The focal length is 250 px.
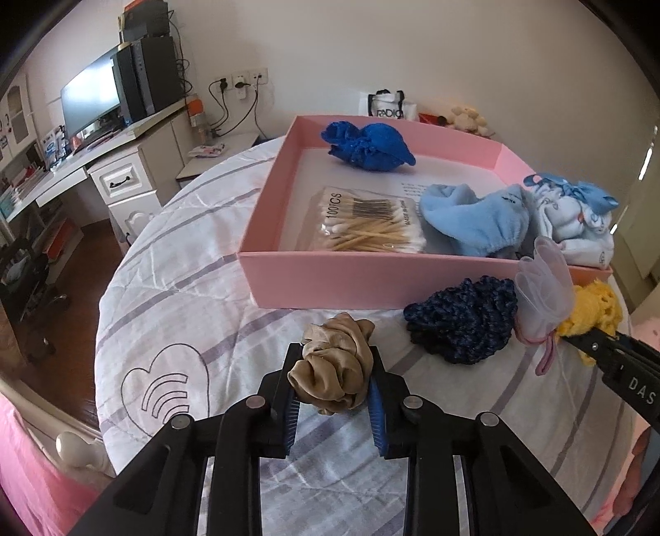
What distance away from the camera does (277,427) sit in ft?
0.23

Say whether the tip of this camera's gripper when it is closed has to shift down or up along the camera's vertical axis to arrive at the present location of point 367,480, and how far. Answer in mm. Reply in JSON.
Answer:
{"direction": "down", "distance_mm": 62}

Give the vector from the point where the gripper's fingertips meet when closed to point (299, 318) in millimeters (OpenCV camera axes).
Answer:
(-20, -16, 32)

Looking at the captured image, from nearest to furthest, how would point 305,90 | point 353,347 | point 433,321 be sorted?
1. point 353,347
2. point 433,321
3. point 305,90

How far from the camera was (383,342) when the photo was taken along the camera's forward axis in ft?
0.50

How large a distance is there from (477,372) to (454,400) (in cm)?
2.7

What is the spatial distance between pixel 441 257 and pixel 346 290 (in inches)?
2.31

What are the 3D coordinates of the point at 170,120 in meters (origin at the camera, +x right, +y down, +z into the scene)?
(-0.702, -0.735, 0.774)

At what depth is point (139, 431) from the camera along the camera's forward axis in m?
0.11

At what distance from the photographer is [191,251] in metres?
0.20

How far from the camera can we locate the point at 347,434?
0.391 feet

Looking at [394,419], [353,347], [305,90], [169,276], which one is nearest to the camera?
[394,419]

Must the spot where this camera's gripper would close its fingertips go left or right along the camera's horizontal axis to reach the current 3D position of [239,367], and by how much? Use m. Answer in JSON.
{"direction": "left", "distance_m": 0.055}

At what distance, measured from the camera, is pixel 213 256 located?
0.19m

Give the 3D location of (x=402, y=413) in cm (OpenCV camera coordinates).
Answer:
(2.3, 4.0, 7.4)

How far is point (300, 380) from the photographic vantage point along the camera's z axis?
0.292 ft

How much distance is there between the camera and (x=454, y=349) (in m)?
0.14

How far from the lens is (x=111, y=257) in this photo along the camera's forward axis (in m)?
1.27

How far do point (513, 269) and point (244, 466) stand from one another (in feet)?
0.52

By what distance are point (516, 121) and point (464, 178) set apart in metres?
1.48

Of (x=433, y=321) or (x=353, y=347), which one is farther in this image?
(x=433, y=321)

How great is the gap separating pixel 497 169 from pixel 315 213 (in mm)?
291

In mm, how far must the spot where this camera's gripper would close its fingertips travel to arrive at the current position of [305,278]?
46

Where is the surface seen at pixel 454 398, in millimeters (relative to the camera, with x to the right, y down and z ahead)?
(72, 64, 129)

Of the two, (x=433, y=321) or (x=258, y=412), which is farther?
(x=433, y=321)

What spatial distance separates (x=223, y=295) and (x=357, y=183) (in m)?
0.18
